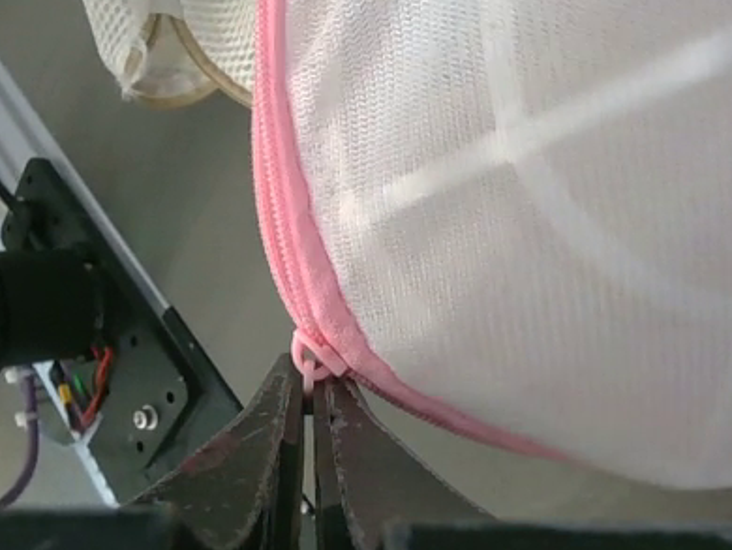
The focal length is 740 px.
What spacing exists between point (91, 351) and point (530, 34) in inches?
14.34

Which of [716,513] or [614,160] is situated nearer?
[614,160]

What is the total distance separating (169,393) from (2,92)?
0.836ft

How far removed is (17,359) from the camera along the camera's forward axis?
0.369 metres

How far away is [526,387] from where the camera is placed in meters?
0.122

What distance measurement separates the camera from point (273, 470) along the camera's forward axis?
0.087 meters

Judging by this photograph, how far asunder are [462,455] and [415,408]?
0.550 ft

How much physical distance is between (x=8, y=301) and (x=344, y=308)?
11.76 inches

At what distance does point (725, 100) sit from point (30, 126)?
45.6 centimetres

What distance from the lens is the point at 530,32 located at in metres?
0.096

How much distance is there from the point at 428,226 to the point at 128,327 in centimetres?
31.5

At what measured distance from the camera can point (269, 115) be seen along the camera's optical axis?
0.114 metres

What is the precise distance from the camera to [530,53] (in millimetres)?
97

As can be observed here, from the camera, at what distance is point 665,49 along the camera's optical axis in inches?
3.72

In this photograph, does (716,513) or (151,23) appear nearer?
(716,513)

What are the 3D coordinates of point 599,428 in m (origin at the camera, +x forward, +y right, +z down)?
(0.126, 0.039, 0.026)

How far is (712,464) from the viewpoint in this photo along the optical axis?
5.07 inches

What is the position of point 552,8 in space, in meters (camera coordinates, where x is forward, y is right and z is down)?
(0.094, 0.024, -0.034)

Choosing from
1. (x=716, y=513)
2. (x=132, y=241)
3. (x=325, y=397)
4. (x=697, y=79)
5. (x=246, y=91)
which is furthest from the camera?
(x=132, y=241)

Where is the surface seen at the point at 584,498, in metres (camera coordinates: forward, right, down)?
(0.257, 0.075, 0.077)

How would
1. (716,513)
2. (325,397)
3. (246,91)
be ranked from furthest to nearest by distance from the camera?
(246,91) > (716,513) > (325,397)

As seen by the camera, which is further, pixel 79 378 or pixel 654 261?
pixel 79 378

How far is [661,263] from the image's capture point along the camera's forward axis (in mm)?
108
